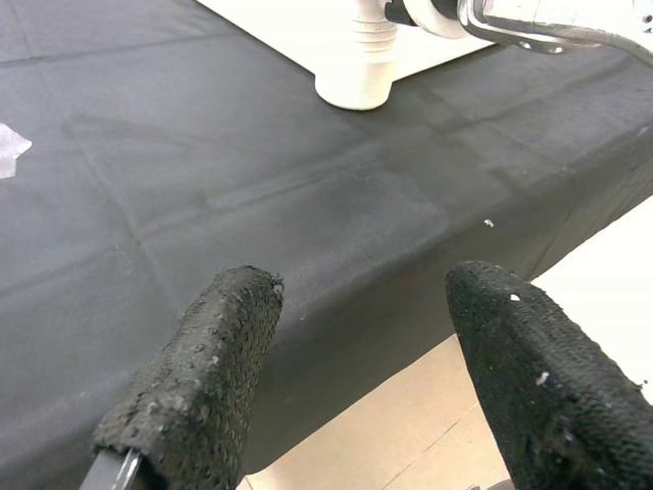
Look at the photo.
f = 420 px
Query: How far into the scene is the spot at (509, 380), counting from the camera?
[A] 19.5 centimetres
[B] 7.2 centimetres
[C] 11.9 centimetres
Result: [B] 7.2 centimetres
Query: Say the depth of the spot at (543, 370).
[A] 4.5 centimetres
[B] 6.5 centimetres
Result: [B] 6.5 centimetres
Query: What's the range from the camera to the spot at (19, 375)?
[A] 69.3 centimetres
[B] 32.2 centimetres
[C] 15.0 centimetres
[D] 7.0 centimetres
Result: [C] 15.0 centimetres
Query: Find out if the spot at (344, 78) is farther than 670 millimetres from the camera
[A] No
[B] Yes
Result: [A] No
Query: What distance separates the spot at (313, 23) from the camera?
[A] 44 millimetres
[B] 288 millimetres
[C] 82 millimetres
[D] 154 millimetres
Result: [B] 288 millimetres
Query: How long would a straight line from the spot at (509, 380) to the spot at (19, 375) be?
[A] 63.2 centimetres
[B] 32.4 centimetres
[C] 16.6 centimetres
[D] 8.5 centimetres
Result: [C] 16.6 centimetres
